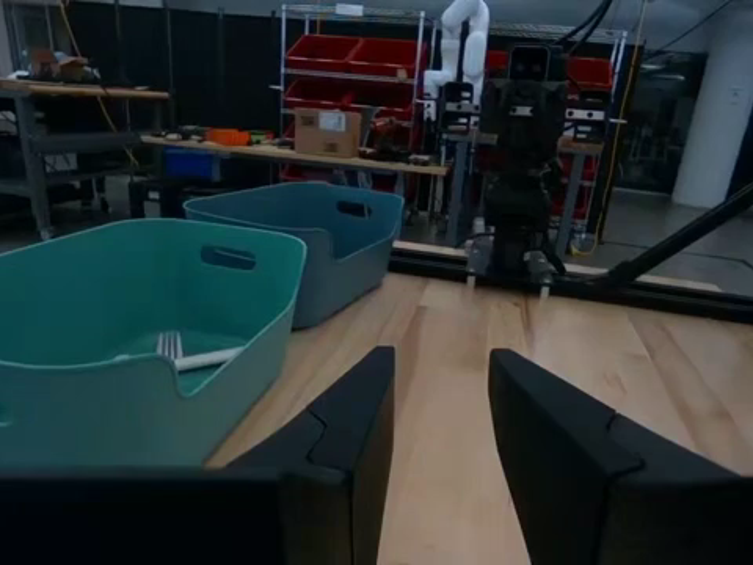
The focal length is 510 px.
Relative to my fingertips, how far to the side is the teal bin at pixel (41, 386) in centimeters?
left 18.0
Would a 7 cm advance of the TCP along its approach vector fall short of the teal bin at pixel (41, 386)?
yes
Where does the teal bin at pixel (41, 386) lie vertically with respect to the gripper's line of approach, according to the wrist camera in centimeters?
down 6.8
